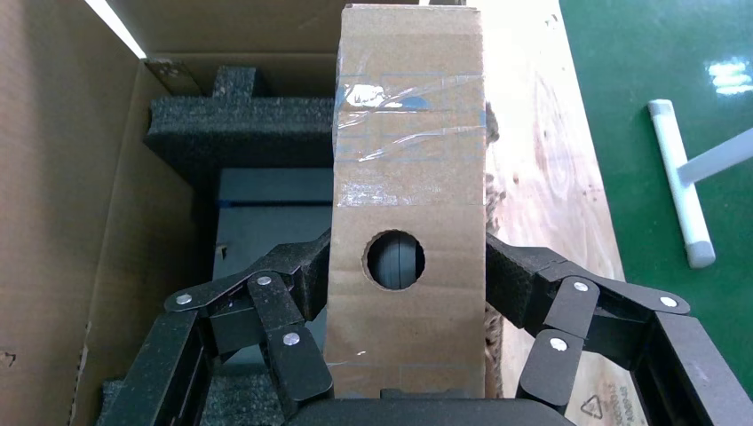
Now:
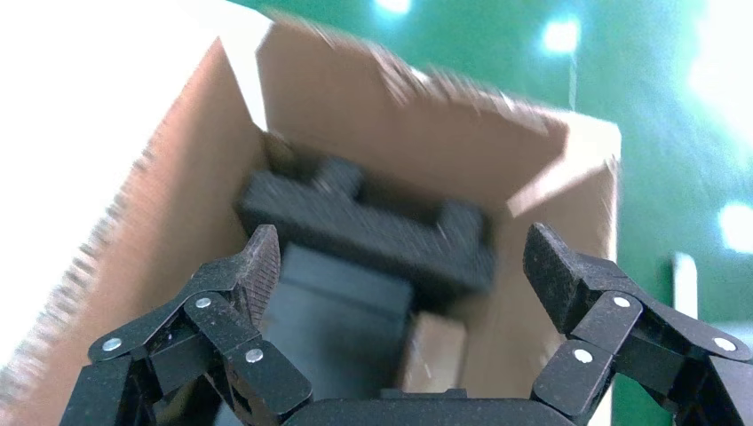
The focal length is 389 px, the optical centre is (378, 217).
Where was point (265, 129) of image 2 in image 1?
[143, 55]
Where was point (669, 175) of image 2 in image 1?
[624, 25]
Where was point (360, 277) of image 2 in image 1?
[300, 178]
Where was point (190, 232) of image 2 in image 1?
[88, 157]
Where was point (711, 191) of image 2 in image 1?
[672, 27]
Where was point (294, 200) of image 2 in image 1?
[197, 113]
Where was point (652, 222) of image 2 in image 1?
[619, 77]
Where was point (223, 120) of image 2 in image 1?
[74, 35]
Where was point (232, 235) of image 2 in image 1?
[156, 171]
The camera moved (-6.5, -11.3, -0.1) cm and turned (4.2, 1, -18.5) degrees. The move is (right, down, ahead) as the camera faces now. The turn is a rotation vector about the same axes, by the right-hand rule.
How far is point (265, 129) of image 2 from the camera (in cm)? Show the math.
Same point in image 1: (143, 55)
Lens distortion: small
Without the rotation = (143, 55) rotated by (-4.2, -1, 18.5) degrees = (200, 21)
Parallax in y = 21 - 129 = -108 px
Pixels from centre = 21 - 217 = -196 px
Depth = (focal length × move down - pixels from centre × move ahead) / parallax = (389 × (-11.3) - (-196) × (-0.1)) / (-108) = (-4395.7 - 19.6) / (-108) = -4415.3 / (-108) = 40.9 cm
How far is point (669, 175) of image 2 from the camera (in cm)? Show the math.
Same point in image 1: (624, 25)
Lens distortion: small
Without the rotation = (624, 25) rotated by (-4.2, -1, 18.5) degrees = (651, 143)
Parallax in y = 143 - 175 = -32 px
Pixels from centre = 143 - 217 = -74 px
Depth = (focal length × move down - pixels from centre × move ahead) / parallax = (389 × (-11.3) - (-74) × (-0.1)) / (-32) = (-4395.7 - 7.4) / (-32) = -4403.1 / (-32) = 137.6 cm
